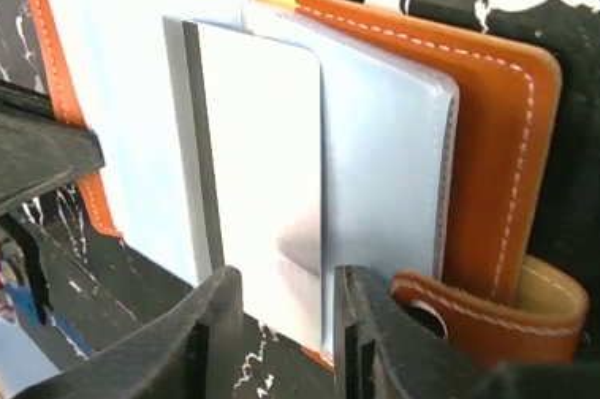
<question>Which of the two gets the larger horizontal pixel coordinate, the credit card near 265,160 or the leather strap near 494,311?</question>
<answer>the leather strap</answer>
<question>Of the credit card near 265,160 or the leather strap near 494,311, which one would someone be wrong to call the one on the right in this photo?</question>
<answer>the credit card</answer>
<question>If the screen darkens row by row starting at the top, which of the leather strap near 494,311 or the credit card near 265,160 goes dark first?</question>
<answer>the credit card</answer>
